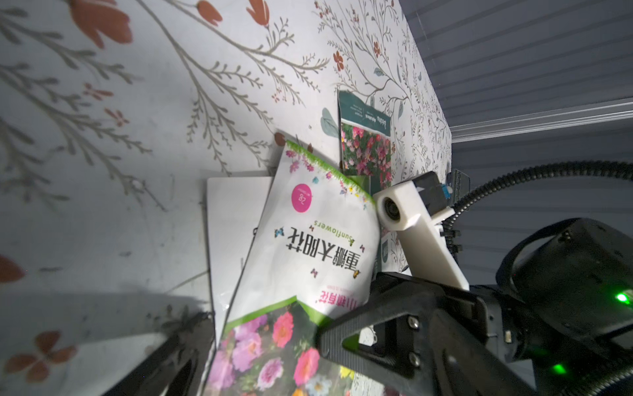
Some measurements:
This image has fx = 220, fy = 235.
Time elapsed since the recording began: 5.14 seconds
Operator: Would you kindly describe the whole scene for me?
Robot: A black gripper with a white part attached reaches over a pale surface patterned with leafy branches and reddish-orange flowers. Packets with colourful flower pictures lie on the surface, one of them right at the gripper. A grey ridged surface, a dark ribbed cable and small green lights can be seen on the right.
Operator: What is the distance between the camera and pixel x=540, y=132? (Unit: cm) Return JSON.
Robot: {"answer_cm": 62.4}
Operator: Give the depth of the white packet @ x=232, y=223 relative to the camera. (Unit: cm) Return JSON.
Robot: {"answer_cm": 10.8}
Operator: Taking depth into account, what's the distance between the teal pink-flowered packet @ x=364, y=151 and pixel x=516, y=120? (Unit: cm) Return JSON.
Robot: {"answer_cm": 69.4}
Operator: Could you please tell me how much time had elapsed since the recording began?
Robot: 5.14 seconds had elapsed since the recording began.
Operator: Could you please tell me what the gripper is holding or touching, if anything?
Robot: A flower seed packet
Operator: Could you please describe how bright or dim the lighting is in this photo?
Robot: The lighting is rather dim, with shadowy areas towards the edges of the photo.
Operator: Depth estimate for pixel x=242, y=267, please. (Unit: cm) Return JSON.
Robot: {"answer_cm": 11.3}
